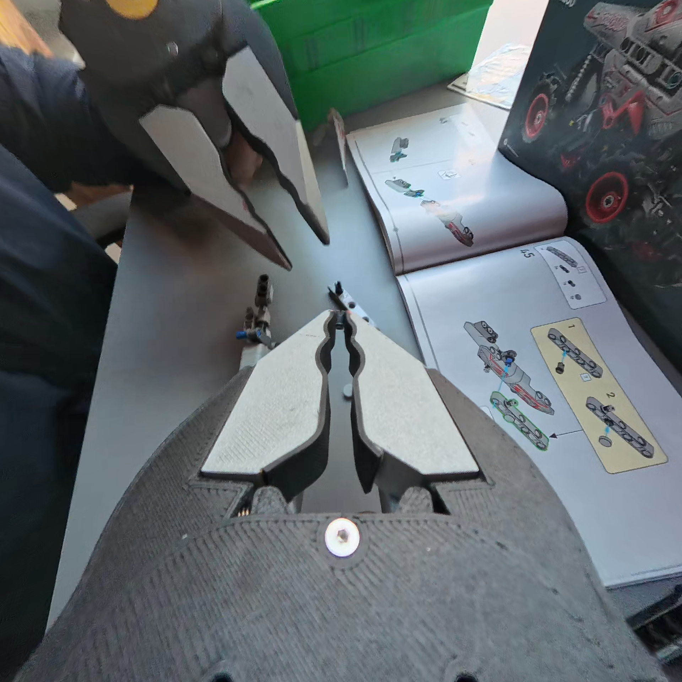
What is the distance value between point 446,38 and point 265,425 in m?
0.40

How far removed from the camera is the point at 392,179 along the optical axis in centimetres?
24.9

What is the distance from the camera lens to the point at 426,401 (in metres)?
0.08

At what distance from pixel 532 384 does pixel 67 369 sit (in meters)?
0.36

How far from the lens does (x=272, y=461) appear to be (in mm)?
66

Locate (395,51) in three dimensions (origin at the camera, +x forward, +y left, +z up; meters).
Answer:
(0.279, -0.053, 0.282)

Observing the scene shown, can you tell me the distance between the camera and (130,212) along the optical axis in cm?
29.9

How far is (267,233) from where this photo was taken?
16.0 cm

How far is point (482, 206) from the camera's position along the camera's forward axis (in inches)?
8.26

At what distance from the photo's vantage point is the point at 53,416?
8.99 inches

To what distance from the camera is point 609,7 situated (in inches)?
5.80

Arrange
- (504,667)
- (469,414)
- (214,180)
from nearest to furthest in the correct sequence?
(504,667)
(469,414)
(214,180)

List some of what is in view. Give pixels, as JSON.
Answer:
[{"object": "small black pin", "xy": [339, 323]}]

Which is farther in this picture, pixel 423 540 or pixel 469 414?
pixel 469 414

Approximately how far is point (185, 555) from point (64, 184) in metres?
0.44

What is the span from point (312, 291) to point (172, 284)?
12.7 centimetres

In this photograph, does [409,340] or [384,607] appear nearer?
[384,607]

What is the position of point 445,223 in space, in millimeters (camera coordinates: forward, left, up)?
(208, -76, 86)
